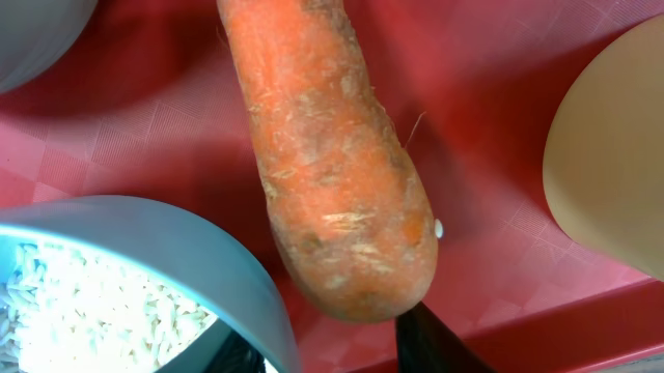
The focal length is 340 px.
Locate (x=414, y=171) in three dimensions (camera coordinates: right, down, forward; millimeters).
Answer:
(18, -3, 72)

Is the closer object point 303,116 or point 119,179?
point 303,116

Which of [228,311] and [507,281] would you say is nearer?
[228,311]

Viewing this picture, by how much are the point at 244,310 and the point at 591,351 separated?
0.12 metres

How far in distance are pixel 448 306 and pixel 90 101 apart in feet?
0.42

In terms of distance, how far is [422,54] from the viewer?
92 millimetres

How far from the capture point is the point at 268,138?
67 mm

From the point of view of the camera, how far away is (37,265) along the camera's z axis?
102mm

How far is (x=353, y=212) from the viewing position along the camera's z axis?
65 millimetres

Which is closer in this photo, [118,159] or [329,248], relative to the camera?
[329,248]

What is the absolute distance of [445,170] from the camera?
0.337 feet

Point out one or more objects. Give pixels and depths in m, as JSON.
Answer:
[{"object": "yellow cup", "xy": [612, 155], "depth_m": 0.079}, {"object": "light blue bowl", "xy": [213, 260], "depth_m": 0.078}]

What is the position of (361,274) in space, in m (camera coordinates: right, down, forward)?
(0.006, 0.017, 0.067)

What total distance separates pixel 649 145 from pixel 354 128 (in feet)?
0.21

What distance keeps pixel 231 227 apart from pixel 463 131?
0.250ft

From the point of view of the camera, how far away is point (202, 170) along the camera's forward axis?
0.326 ft

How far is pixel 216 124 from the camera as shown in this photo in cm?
9.5

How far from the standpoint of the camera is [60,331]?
0.10 metres
